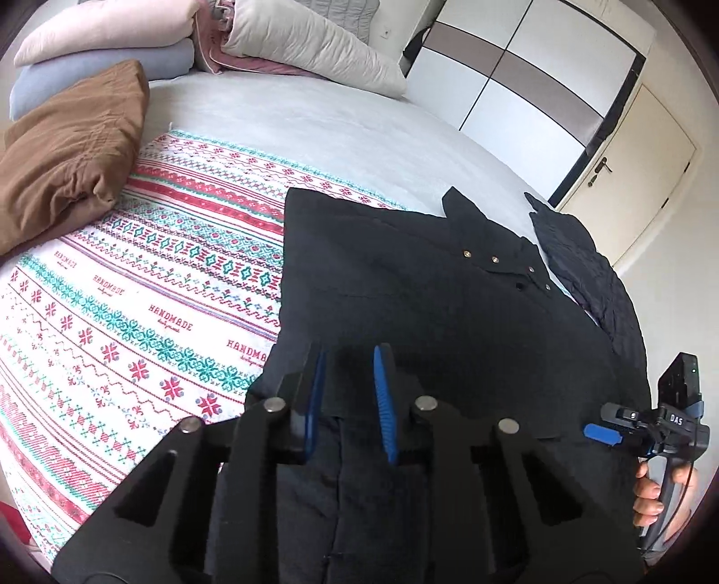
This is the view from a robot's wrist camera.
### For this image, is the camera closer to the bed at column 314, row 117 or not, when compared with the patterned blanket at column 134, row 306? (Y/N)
N

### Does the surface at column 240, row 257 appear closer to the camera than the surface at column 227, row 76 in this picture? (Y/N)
Y

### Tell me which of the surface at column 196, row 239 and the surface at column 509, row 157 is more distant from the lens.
the surface at column 509, row 157

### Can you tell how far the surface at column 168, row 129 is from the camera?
approx. 34.5 centimeters

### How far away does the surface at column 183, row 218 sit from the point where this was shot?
approx. 24.4 centimeters

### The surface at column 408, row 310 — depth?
approx. 22.1 centimeters

